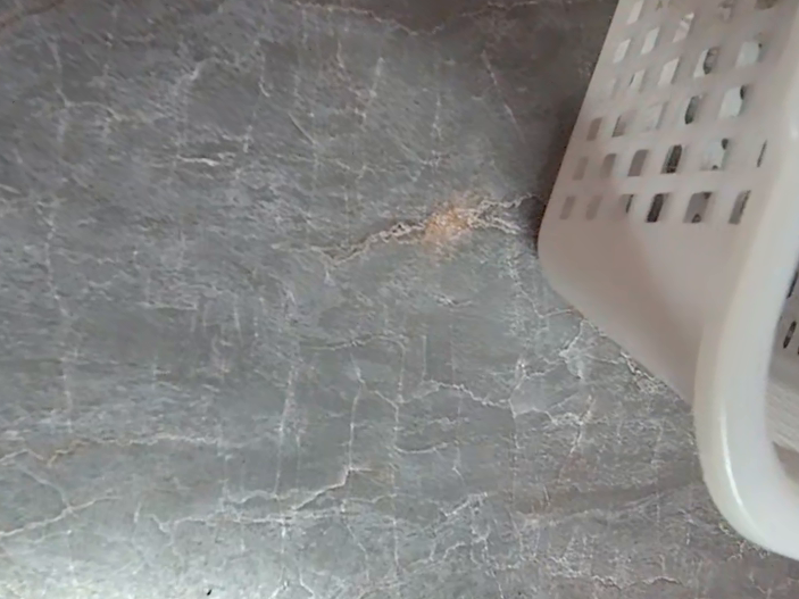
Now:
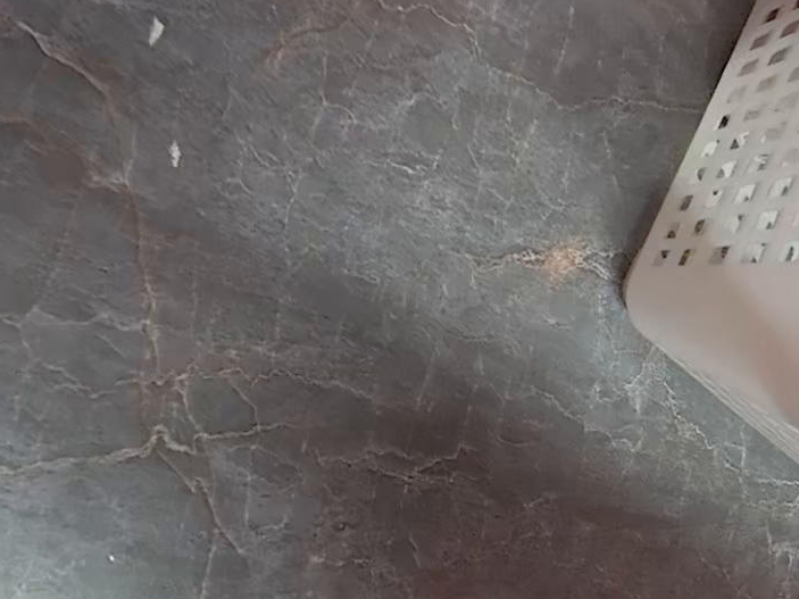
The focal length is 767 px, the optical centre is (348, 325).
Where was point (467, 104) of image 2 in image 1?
[277, 58]
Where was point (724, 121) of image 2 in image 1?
[637, 12]
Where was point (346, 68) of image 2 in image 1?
[88, 52]
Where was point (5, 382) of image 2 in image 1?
out of view
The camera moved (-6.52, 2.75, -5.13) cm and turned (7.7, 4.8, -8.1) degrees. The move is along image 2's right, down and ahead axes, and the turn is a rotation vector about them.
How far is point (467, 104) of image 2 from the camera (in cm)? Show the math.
Match in image 1: (277, 58)
Lens distortion: small, but non-square pixels can throw off triangulation
Depth by eye ≈ 24.7 cm
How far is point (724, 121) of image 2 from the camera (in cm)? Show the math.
Match in image 1: (637, 12)
Lens distortion: small, but non-square pixels can throw off triangulation
Depth by eye ≈ 27.8 cm
